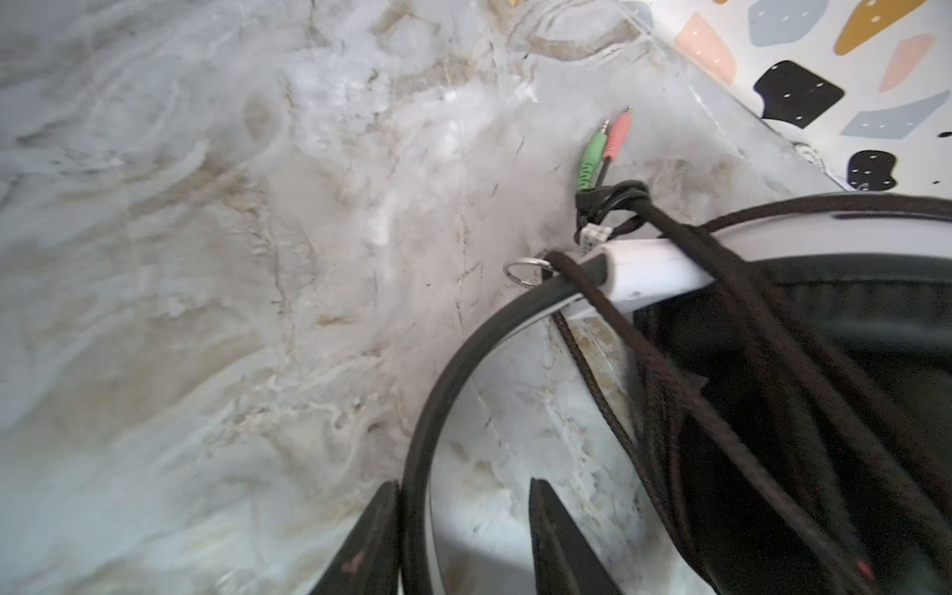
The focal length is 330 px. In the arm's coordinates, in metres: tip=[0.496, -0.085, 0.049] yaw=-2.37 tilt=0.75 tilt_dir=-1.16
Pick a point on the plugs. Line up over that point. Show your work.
Plugs: at (595, 151)
Where the gripper would land: (438, 479)
Gap right in the picture ≈ 0.077 m
Gap up in the picture ≈ 0.142 m
Picture right, in the arm's axes = (cos(yaw), sin(yaw)) = (cos(-2.37), sin(-2.37)) = (-0.717, -0.697)
Picture up, in the arm's axes = (-sin(yaw), cos(yaw)) = (0.697, -0.717)
Move = gap right × picture right + gap up × picture up = 0.077 × (-0.717, -0.697) + 0.142 × (0.697, -0.717) = (0.044, -0.155) m
New position = tip + move = (0.496, -0.085) + (0.044, -0.155) = (0.540, -0.240) m
Distance to move = √(0.044² + (-0.155)²) = 0.161 m
Lined up to begin with (within 0.02 m)? 0.161 ≥ 0.02, so no
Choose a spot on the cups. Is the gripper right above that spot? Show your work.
Cups: at (824, 361)
Where the gripper would land: (438, 479)
Gap right in the picture ≈ 0.074 m
Gap up in the picture ≈ 0.036 m
Picture right, in the arm's axes = (cos(yaw), sin(yaw)) = (cos(-2.37), sin(-2.37)) = (-0.717, -0.697)
Picture up, in the arm's axes = (-sin(yaw), cos(yaw)) = (0.697, -0.717)
Move = gap right × picture right + gap up × picture up = 0.074 × (-0.717, -0.697) + 0.036 × (0.697, -0.717) = (-0.028, -0.077) m
New position = tip + move = (0.496, -0.085) + (-0.028, -0.077) = (0.468, -0.162) m
Distance to move = √((-0.028)² + (-0.077)²) = 0.082 m
Lined up (within 0.02 m)? 0.082 ≥ 0.02, so no
